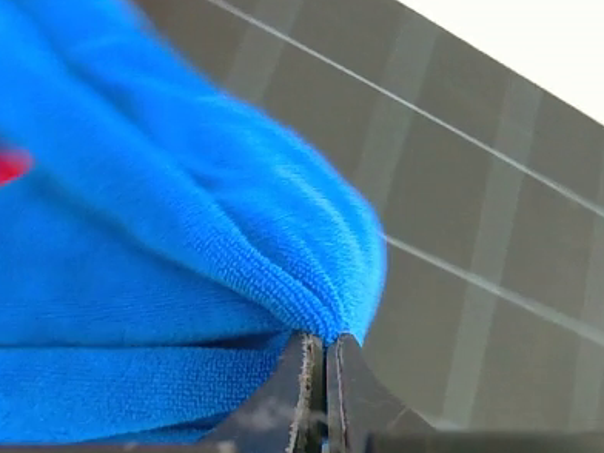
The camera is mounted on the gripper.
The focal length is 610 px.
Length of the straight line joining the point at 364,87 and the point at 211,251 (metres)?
0.327 m
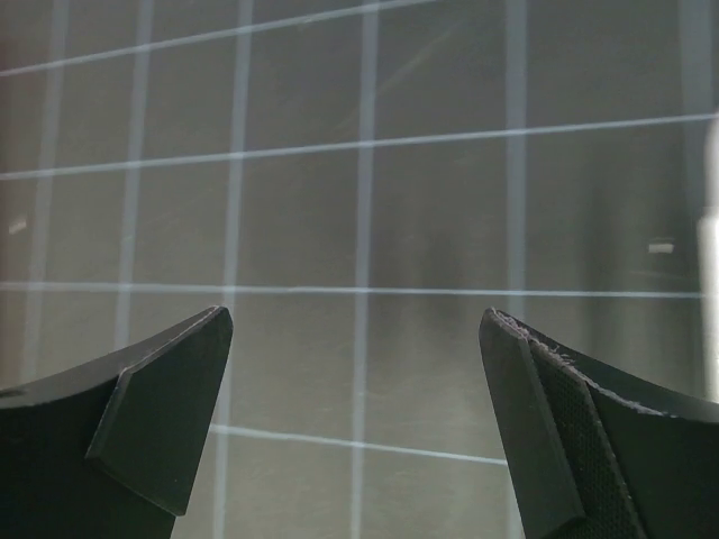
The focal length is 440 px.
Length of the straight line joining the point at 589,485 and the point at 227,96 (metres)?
0.371 m
